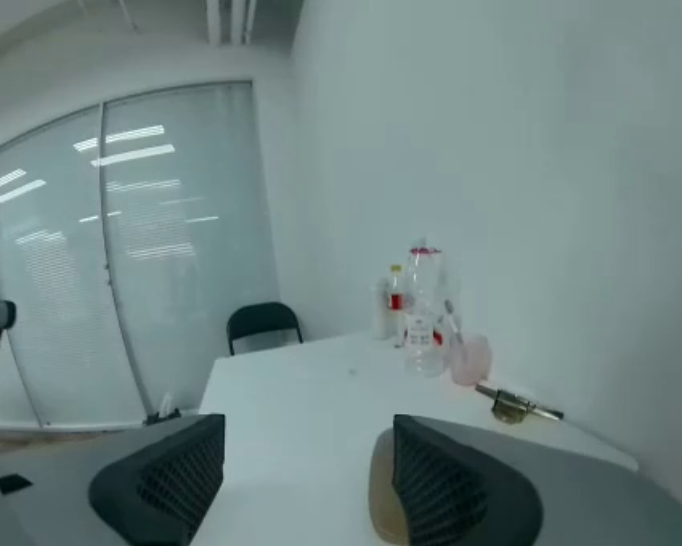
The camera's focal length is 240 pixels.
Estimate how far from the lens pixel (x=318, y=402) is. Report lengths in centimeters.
45.9 cm or so.

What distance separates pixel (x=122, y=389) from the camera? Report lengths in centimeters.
Pixel (x=122, y=389) sits about 117.7 cm away.

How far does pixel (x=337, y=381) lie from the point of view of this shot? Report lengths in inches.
It's 21.3 in away.

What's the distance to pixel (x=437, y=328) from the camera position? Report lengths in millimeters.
About 510 mm from the camera.

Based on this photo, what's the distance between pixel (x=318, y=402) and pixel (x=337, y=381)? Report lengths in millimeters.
roughly 92 mm

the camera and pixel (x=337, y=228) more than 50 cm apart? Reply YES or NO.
YES

